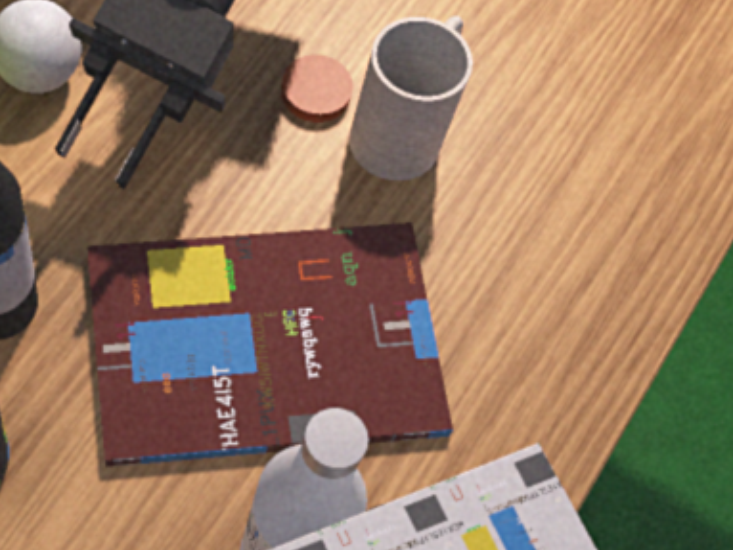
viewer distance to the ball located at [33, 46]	87.9 cm
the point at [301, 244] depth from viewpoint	89.6 cm
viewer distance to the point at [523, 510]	54.0 cm
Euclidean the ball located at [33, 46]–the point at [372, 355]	32.1 cm
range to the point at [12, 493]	79.1 cm
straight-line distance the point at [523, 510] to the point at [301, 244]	39.2 cm
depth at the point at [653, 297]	93.5 cm
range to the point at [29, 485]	79.5 cm
